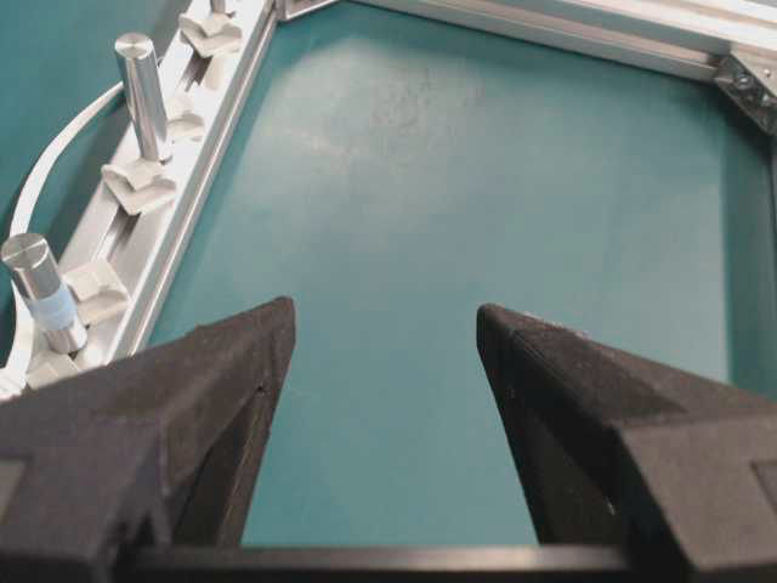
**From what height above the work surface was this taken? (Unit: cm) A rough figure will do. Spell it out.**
Twenty-six centimetres

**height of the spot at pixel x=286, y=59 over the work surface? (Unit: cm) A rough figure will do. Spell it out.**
Zero centimetres

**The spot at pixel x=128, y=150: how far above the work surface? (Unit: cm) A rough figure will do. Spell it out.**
Three centimetres

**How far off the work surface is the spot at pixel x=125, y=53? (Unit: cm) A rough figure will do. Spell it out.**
Eight centimetres

